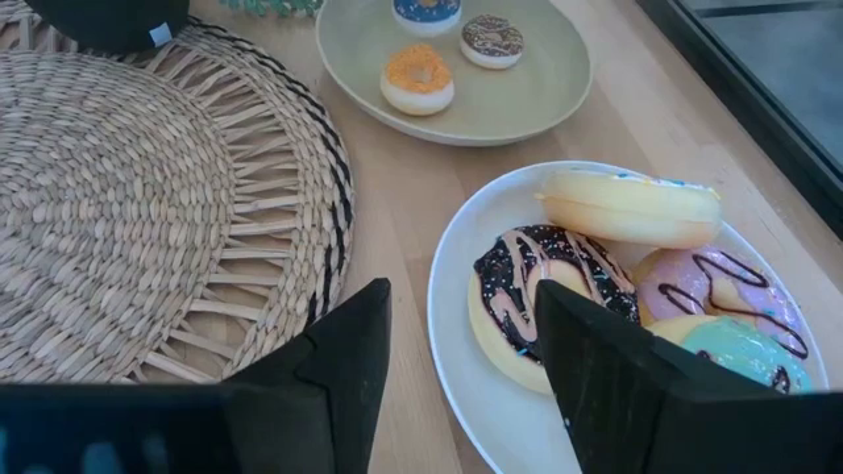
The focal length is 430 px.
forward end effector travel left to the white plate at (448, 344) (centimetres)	7.2
